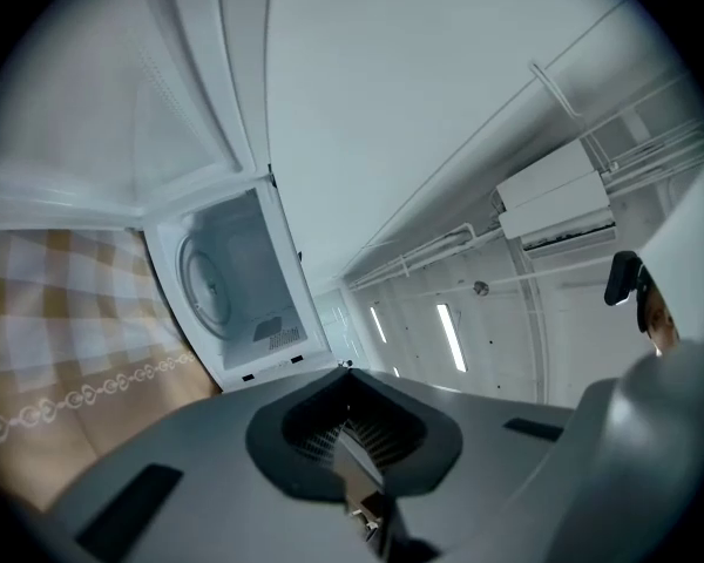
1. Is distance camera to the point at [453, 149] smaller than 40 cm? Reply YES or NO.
NO
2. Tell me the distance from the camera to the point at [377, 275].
Roughly 388.2 cm from the viewpoint.
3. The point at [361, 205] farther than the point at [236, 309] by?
Roughly 88.0 cm farther from the camera.
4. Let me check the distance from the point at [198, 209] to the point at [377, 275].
Roughly 374.9 cm in a straight line.
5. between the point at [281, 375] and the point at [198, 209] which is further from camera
The point at [281, 375] lies farther out.
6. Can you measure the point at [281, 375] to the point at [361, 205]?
Close to 129.6 cm.
